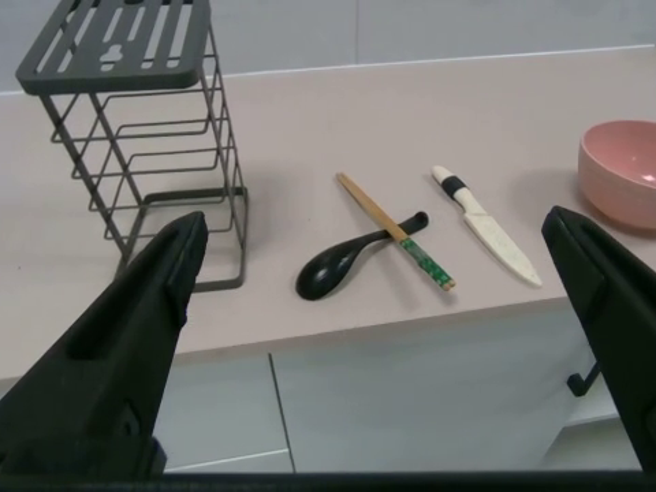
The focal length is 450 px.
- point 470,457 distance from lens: 63.8 centimeters
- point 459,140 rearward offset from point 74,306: 20.3 centimeters
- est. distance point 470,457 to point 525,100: 55.6 centimeters
